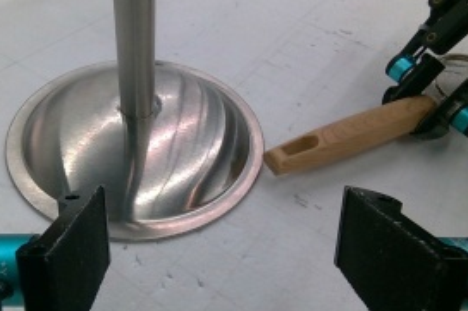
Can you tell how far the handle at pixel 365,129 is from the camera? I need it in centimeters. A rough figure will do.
I'd say 21 centimeters.
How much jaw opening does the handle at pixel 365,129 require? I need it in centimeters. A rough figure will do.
Probably around 2 centimeters.
